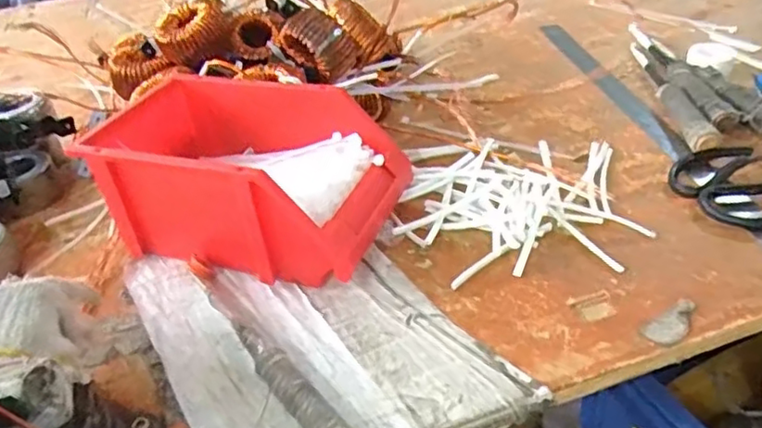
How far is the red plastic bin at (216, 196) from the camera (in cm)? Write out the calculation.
Edge pixels: (67, 146), (412, 179)
True size ≈ 31.1 cm
Size in pixels = √((412 - 67)² + (179 - 146)²) = 347 px
Focal length ≈ 640 px
Depth = focal length × true size / size in pixels = 640 × 31.1 / 347 = 57.4 cm
